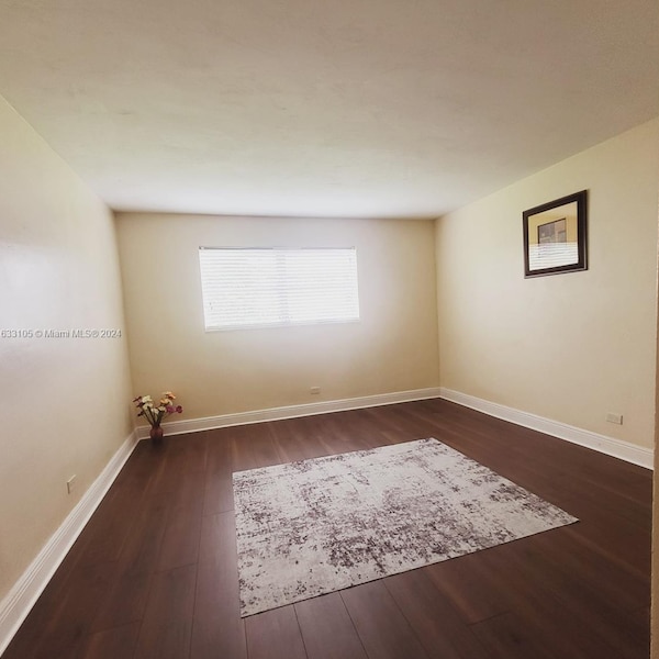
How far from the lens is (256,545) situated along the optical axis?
74.9 inches

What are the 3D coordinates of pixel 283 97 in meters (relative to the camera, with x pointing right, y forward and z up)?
(-0.25, 1.86, 1.25)

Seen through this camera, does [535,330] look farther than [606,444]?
Yes

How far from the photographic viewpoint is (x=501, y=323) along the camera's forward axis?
372cm

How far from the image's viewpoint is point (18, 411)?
1.64 metres

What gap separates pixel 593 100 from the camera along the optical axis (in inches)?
79.2

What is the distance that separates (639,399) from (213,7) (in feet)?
11.4

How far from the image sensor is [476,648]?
125 cm

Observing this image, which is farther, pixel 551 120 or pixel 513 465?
pixel 513 465

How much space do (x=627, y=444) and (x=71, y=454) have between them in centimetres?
397

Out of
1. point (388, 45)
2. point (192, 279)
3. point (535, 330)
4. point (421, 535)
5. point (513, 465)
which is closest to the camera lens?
point (388, 45)

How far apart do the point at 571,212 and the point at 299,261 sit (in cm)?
281

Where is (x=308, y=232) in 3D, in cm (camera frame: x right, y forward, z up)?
(-27, 428, 121)

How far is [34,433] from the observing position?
5.80 ft

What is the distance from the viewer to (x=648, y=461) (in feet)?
8.07

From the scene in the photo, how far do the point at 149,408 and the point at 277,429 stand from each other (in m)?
1.35

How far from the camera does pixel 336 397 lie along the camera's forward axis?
4.46 m

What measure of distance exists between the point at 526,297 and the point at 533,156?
1276 millimetres

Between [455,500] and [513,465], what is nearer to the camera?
[455,500]

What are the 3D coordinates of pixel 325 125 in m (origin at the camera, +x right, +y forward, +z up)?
(-0.02, 2.16, 1.28)

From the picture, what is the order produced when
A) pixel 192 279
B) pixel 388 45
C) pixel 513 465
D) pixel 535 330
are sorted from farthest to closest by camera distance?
pixel 192 279, pixel 535 330, pixel 513 465, pixel 388 45

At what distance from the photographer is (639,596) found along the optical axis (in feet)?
4.62

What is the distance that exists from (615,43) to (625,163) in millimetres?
1262
